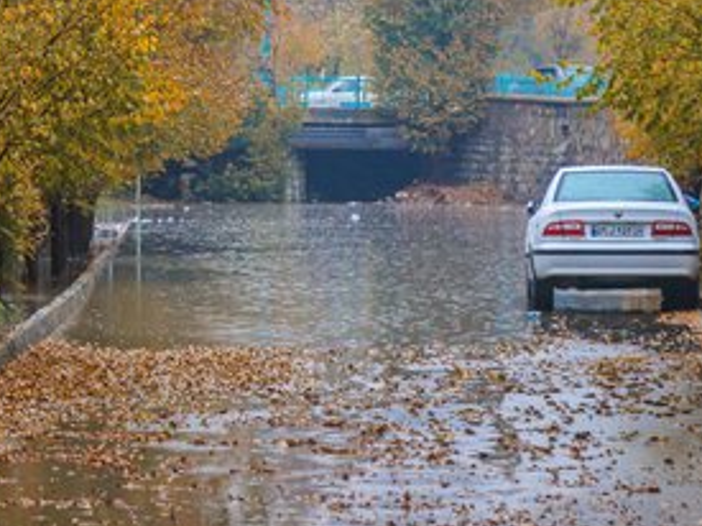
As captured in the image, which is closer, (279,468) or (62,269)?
(279,468)

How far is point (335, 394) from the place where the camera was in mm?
18482

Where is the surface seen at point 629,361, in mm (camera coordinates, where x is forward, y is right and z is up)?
(21607, 2478, -875)

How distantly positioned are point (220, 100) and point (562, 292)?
46.4 ft

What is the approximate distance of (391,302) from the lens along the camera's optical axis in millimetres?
30194

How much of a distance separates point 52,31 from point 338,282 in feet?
53.2

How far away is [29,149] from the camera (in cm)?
2150

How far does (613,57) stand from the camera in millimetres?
22952

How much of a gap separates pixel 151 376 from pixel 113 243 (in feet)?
85.7

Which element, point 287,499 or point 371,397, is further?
point 371,397

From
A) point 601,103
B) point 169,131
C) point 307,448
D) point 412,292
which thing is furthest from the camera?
point 169,131

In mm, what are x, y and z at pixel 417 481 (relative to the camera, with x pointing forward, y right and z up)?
(13469, 369, -1213)

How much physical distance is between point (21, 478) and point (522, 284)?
21.4 meters

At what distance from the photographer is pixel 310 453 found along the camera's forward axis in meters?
14.8

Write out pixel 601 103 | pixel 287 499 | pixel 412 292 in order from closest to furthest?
pixel 287 499
pixel 601 103
pixel 412 292

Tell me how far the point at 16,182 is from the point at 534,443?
12.6 m

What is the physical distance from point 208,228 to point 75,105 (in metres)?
38.2

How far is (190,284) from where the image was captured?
34.4 metres

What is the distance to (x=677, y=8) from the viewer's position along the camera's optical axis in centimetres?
2025

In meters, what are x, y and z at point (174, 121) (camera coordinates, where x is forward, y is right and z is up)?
(38.06, -2.78, 2.23)

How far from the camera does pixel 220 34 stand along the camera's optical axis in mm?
43671

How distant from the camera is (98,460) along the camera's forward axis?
14410 millimetres

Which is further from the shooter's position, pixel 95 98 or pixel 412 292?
pixel 412 292
